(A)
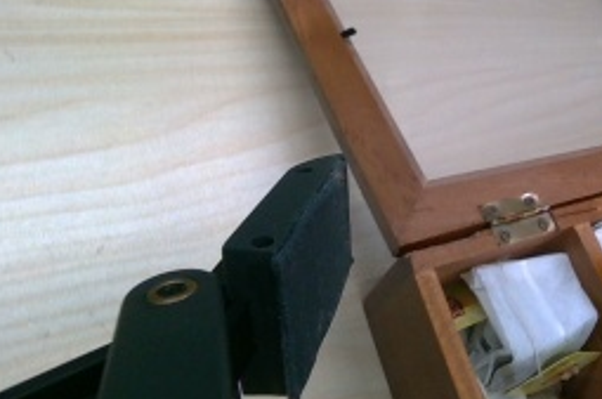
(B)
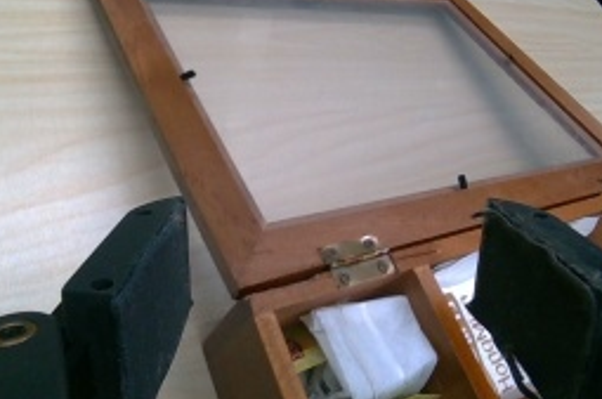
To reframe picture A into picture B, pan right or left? right
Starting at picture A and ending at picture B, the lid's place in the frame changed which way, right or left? left
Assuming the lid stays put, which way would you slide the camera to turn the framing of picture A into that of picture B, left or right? right
